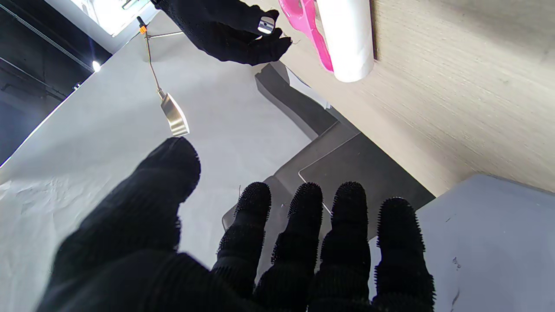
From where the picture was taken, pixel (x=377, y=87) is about 12 inches away.
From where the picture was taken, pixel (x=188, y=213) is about 23 inches away.
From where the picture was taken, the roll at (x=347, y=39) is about 9 inches away.
